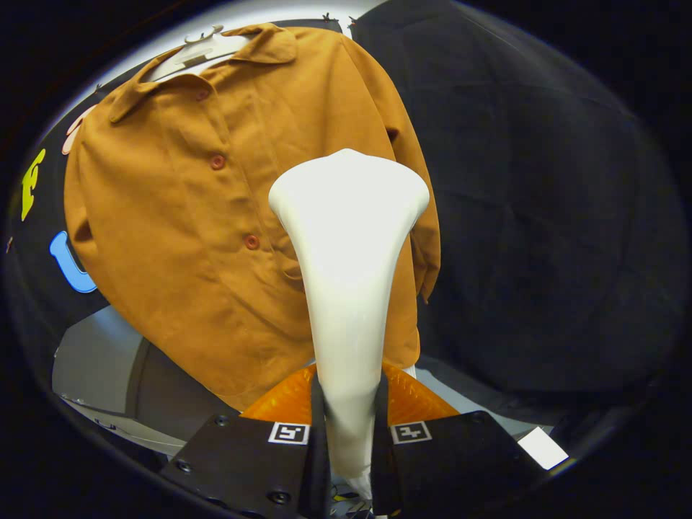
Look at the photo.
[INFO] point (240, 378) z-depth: 260 mm
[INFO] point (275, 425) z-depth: 63 mm
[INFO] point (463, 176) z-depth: 556 mm
